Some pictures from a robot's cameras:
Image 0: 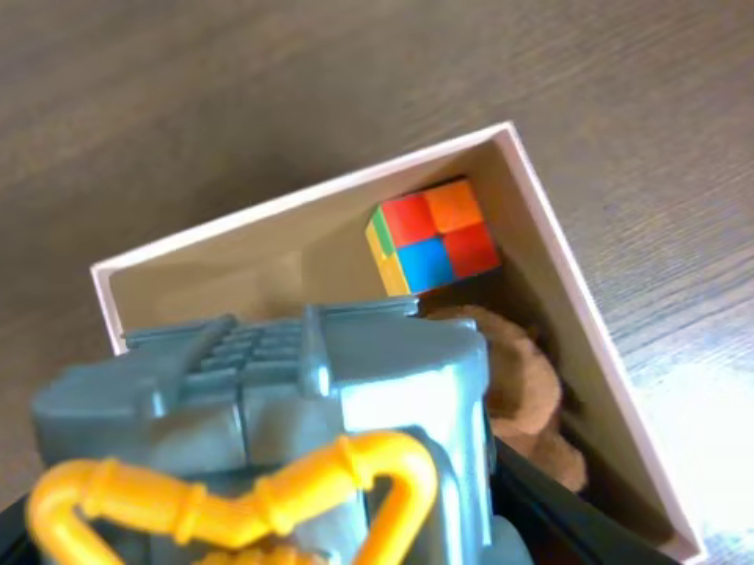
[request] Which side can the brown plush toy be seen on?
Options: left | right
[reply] right
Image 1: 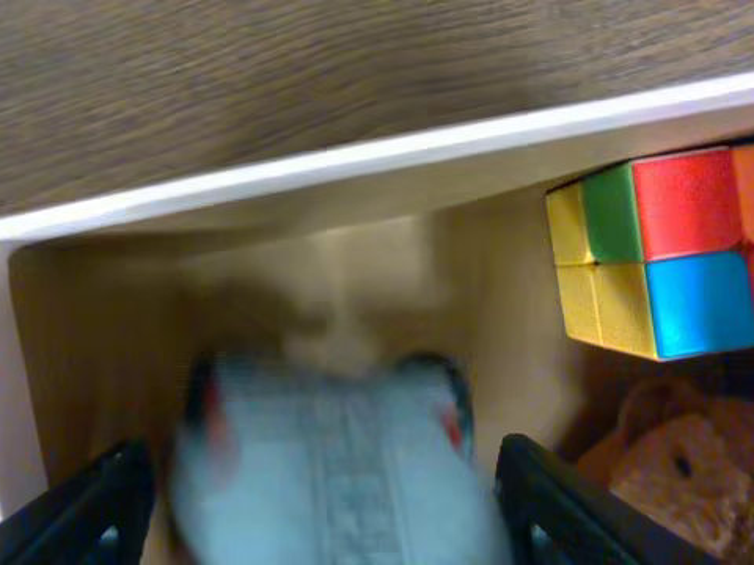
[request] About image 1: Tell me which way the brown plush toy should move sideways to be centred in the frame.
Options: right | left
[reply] left
